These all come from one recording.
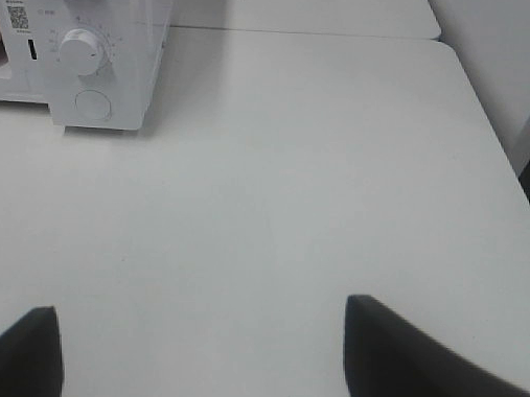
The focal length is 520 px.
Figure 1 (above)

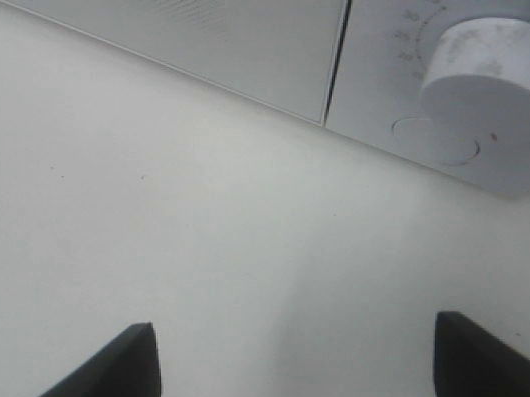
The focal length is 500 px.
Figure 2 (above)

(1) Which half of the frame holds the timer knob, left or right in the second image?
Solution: right
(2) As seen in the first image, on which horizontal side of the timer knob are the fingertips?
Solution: right
